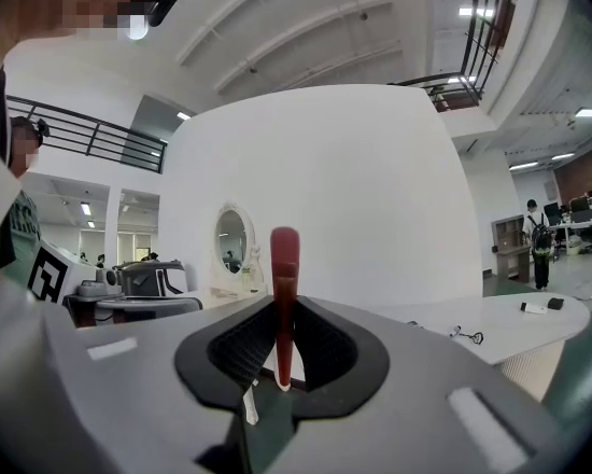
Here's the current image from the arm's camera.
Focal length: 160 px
Pixel column 262, row 234 lies at roughly 1.24 metres from the camera.
Measured from the camera, pixel column 294, row 72 is 3.55 metres away.
The distance from the camera to pixel column 278, row 87 exceeds that to pixel column 389, row 183 by 3.22 metres.
